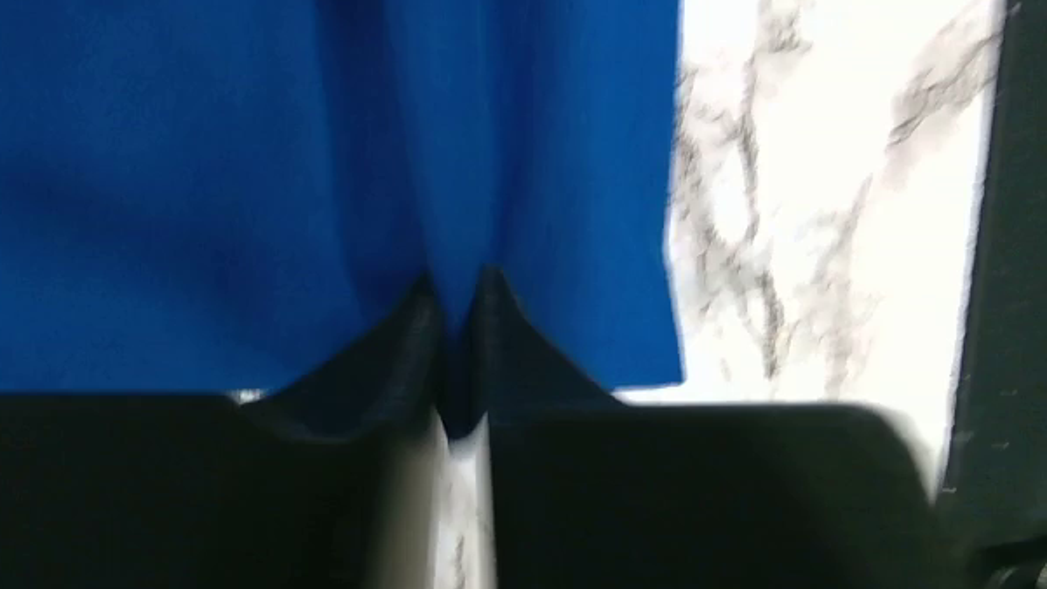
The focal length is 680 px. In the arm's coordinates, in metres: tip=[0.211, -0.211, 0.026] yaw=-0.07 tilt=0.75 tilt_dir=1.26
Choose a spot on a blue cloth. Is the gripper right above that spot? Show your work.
Blue cloth: pixel (293, 39)
Spot straight below the gripper: (464, 280)
Gap right in the picture: about -0.035 m
Gap up in the picture: about 0.052 m
Picture right, in the arm's axes = (cos(yaw), sin(yaw)) = (cos(-0.07), sin(-0.07)) = (0.998, -0.070)
Picture up, in the arm's axes = (-sin(yaw), cos(yaw)) = (0.070, 0.998)
Move = gap right * picture right + gap up * picture up = -0.035 * (0.998, -0.070) + 0.052 * (0.070, 0.998) = (-0.031, 0.054) m
New position = tip + move = (0.211, -0.211) + (-0.031, 0.054) = (0.180, -0.157) m
Distance to move = sqrt((-0.031)^2 + 0.054^2) = 0.062 m
Lined up (within 0.02 m)? 0.062 >= 0.02, so no
